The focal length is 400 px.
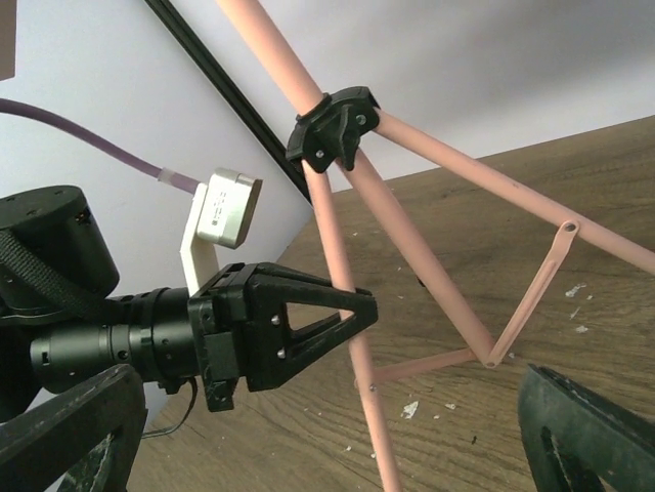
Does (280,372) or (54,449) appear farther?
(280,372)

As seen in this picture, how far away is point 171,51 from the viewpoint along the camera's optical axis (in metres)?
0.833

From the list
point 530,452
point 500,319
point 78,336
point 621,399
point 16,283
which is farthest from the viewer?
point 500,319

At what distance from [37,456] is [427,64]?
65.9cm

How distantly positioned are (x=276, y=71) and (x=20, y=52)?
70.6cm

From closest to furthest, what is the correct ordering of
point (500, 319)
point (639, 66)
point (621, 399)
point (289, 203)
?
point (621, 399)
point (500, 319)
point (639, 66)
point (289, 203)

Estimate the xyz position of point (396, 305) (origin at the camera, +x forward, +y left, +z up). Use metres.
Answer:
(0.531, -0.094, -0.080)

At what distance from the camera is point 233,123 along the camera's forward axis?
916mm

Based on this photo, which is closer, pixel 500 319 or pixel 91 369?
pixel 91 369

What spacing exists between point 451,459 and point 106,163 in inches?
29.27

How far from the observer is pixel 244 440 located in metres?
0.521

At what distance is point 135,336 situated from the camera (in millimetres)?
224

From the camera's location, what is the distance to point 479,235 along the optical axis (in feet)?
1.746

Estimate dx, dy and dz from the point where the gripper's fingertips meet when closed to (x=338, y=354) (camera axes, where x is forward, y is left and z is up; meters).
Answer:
(0.438, -0.015, -0.110)

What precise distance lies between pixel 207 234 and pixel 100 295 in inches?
2.70

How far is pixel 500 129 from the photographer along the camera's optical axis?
0.621m

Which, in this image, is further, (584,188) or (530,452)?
(584,188)

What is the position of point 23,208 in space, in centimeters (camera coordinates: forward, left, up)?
(20.0, 15.3, 1.9)

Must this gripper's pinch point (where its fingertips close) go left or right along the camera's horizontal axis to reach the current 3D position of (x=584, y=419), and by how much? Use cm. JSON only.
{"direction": "right", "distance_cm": 4.5}

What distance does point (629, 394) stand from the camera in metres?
0.295

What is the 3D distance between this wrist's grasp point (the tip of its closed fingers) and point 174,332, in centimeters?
15.8

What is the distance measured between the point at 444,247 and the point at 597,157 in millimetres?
218

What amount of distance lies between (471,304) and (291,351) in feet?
0.921

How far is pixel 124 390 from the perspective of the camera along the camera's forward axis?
8.6 cm

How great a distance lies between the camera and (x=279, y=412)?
519mm

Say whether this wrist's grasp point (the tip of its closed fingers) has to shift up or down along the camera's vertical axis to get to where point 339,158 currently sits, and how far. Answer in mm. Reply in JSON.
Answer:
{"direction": "up", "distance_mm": 85}

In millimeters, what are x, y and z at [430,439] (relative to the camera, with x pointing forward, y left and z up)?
(366, -97, -178)
